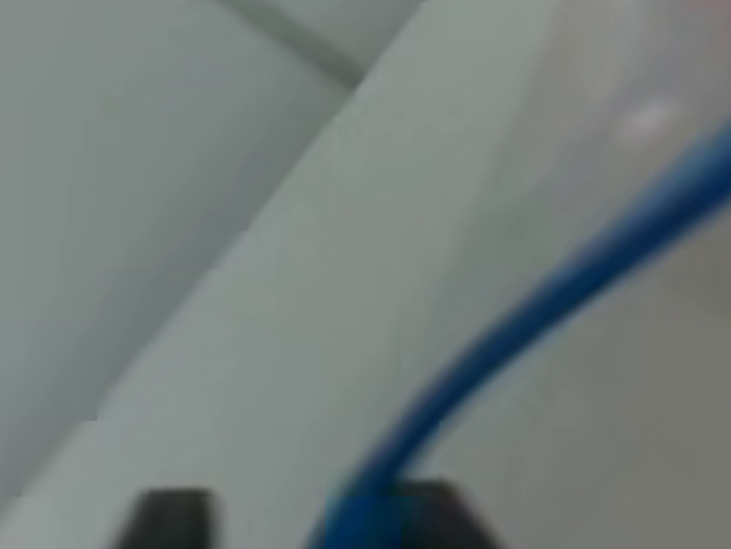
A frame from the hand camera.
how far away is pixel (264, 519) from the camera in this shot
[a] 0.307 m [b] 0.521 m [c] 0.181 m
a

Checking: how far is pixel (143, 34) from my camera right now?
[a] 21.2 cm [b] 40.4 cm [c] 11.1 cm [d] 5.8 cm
b

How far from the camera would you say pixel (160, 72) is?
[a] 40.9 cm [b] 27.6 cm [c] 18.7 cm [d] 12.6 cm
a

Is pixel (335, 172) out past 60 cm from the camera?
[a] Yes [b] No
b

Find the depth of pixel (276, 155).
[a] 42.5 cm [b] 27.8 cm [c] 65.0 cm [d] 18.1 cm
a

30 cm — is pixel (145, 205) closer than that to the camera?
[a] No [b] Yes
a

